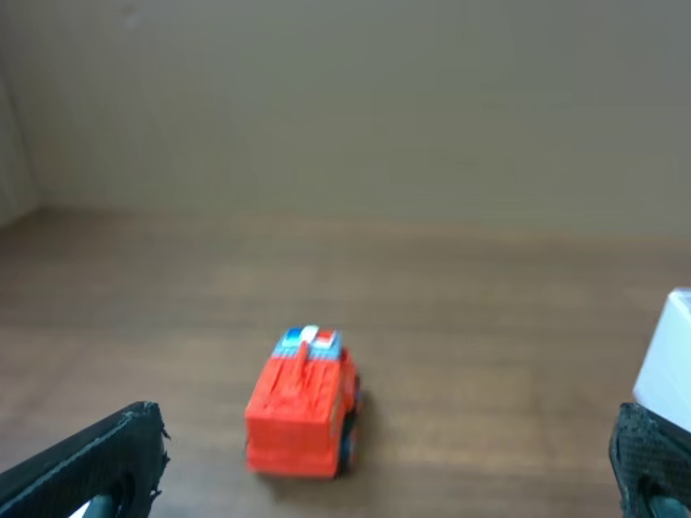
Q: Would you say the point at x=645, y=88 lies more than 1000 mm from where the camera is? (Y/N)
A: N
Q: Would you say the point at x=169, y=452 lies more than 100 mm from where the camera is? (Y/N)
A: Y
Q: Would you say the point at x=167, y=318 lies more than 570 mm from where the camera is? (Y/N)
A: N
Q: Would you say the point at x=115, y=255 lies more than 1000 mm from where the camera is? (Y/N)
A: N
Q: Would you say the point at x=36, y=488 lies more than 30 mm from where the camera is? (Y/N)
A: Y
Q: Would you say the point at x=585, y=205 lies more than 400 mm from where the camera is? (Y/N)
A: Y
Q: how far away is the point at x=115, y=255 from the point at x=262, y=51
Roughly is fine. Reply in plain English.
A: The estimated distance from the point at x=115, y=255 to the point at x=262, y=51 is 289 mm.
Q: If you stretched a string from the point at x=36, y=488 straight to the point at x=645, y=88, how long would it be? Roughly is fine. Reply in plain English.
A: The distance separating the point at x=36, y=488 and the point at x=645, y=88 is roughly 620 mm.
